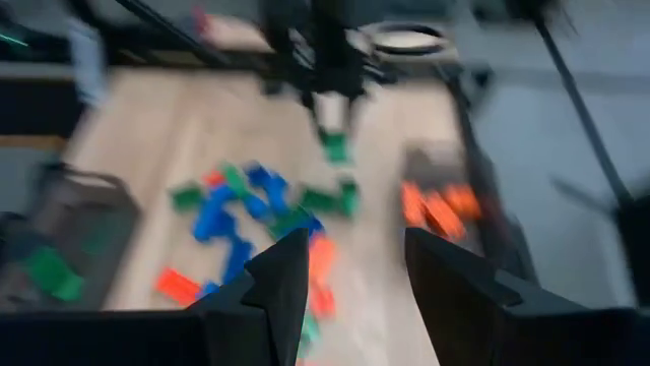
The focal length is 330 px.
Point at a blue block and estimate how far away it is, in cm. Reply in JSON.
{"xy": [256, 206], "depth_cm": 51.7}
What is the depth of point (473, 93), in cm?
69.3
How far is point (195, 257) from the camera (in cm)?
49.4
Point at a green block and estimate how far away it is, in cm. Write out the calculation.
Location: (188, 193)
Opposite edges: (173, 202), (202, 192)
Size in pixels = sqrt((202 - 173)**2 + (202 - 192)**2) = 31 px
Real size ~ 5.1 cm
Distance from the camera = focal length * real size / size in pixels = 330 * 5.1 / 31 = 54.3 cm
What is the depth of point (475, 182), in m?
0.546
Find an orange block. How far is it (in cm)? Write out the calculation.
Location: (323, 249)
Opposite edges: (318, 284), (324, 235)
Size in pixels = sqrt((324 - 318)**2 + (284 - 235)**2) = 49 px
Real size ~ 7.3 cm
Distance from the camera = focal length * real size / size in pixels = 330 * 7.3 / 49 = 49.2 cm
